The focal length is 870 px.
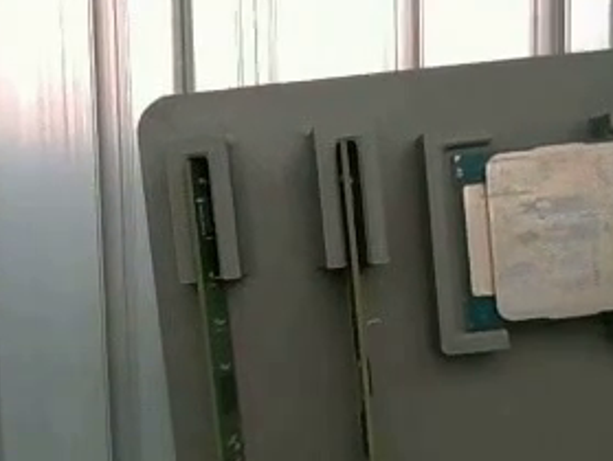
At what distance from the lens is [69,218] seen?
0.784 ft

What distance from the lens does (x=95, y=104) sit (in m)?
0.241

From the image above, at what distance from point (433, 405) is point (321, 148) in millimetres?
76

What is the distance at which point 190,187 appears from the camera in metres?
0.208

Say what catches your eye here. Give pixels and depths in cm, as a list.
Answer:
- shared grey holder [552,457]: 23.5 cm

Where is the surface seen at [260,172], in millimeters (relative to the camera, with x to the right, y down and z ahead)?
(-12, -15, 234)

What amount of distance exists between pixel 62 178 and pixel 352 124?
81 mm

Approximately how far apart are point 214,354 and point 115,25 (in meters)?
0.097

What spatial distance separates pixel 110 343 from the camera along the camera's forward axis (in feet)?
0.783

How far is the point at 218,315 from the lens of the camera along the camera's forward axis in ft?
0.725

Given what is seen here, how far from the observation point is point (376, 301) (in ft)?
0.764

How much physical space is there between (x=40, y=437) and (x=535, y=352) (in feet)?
0.456

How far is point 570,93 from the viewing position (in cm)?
23.9

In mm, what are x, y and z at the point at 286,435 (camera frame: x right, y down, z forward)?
(-5, 56, 231)

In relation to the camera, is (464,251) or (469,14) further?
(469,14)

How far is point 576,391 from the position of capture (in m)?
0.235
